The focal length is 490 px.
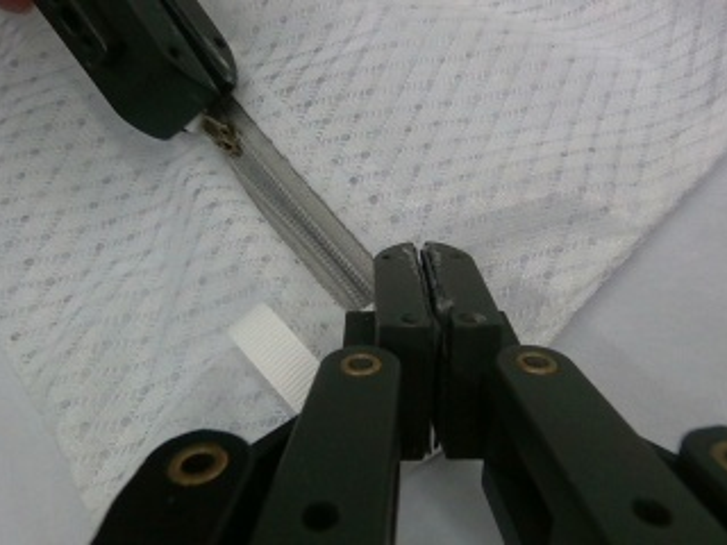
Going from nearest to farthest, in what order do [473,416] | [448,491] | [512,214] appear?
1. [473,416]
2. [448,491]
3. [512,214]

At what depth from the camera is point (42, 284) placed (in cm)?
13.6

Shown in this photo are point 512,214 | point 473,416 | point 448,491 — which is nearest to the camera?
point 473,416

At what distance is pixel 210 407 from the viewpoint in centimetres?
10.6

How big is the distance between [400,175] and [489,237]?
0.03 m

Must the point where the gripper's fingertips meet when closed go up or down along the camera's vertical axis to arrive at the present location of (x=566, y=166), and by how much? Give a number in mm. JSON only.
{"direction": "up", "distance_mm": 35}

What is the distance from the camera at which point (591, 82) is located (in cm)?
13.3

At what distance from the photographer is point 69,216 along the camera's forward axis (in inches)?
5.61

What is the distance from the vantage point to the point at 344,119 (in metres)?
0.14

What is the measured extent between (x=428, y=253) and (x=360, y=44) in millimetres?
85

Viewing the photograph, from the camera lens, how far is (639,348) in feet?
0.33

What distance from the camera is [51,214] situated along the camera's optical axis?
14.3 centimetres

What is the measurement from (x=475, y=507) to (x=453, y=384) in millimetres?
37

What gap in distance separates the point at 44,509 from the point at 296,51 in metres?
0.14

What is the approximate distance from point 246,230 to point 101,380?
0.05 metres

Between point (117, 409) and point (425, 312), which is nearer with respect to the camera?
point (425, 312)

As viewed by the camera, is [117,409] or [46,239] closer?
[117,409]

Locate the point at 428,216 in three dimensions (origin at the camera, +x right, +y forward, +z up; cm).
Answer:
(1.7, 12.4, 1.4)

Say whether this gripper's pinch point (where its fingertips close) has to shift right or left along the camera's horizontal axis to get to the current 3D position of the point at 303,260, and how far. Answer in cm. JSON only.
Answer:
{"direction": "left", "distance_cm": 3.0}

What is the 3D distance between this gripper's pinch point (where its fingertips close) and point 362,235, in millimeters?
27

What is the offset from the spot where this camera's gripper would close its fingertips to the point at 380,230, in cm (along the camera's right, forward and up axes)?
(-1.0, 1.3, 1.9)

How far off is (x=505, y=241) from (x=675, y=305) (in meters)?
0.04

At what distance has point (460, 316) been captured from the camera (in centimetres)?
7.5

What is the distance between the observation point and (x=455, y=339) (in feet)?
0.24

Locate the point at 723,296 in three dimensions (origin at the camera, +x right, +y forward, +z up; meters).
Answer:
(0.079, 0.103, -0.005)

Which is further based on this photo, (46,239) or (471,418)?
(46,239)

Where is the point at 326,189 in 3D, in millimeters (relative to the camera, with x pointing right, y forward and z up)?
(-10, 133, 22)
